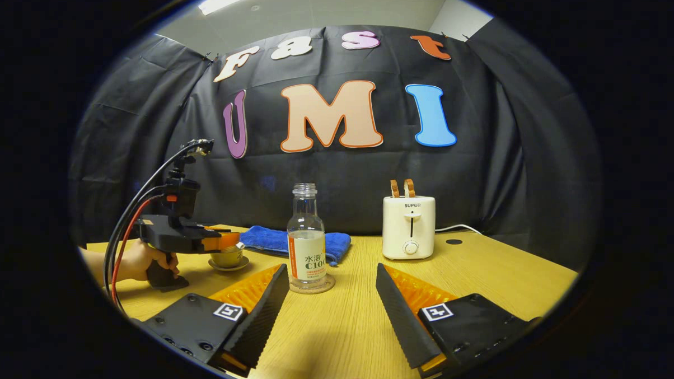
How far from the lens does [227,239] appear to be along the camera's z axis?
0.29 meters

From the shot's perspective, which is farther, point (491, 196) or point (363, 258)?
point (491, 196)

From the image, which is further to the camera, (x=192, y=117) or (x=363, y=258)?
(x=192, y=117)

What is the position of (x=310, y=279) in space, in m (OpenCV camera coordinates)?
(-0.047, 0.181, 0.278)

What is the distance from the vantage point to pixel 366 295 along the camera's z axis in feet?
0.85

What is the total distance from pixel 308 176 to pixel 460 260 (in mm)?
586

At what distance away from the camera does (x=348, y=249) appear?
0.52 meters

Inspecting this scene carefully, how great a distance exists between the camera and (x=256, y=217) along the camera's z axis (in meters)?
0.72

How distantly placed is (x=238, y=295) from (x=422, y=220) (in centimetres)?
39.2

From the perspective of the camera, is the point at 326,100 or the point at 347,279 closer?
the point at 347,279

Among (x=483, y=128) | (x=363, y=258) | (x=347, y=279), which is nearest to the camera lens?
(x=347, y=279)

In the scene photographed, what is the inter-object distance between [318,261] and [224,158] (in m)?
0.70

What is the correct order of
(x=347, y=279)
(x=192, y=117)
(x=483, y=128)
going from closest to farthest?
(x=347, y=279)
(x=483, y=128)
(x=192, y=117)

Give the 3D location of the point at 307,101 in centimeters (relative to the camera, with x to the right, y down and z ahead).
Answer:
(-11.6, -39.5, 62.5)

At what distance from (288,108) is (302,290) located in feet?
2.32

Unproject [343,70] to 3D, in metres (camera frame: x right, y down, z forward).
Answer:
(0.031, -0.582, 0.615)

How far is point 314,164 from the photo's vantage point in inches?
25.71

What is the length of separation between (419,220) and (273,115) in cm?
68.8

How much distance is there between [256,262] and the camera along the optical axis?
38.6 cm

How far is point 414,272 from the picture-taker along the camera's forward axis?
32.5cm

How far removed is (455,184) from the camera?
22.08 inches

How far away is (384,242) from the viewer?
1.404 ft

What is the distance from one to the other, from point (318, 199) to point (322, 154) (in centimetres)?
19.0
